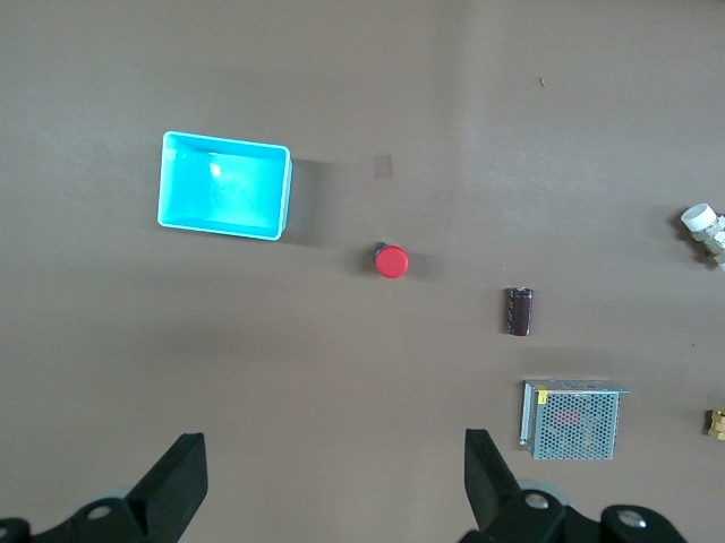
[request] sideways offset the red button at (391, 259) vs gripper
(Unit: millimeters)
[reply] 40 millimeters to the right.
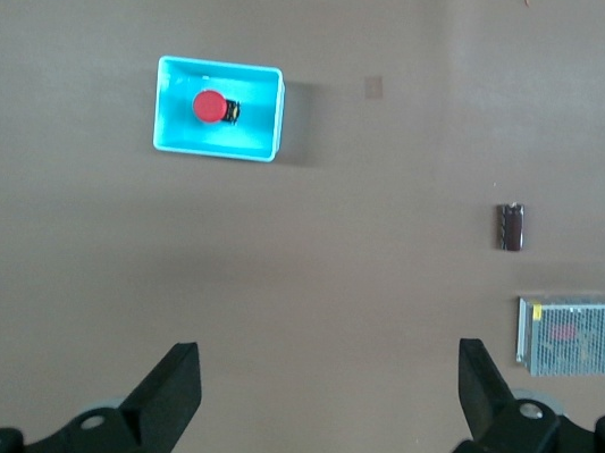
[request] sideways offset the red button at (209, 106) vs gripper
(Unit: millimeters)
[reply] 167 millimeters to the left.
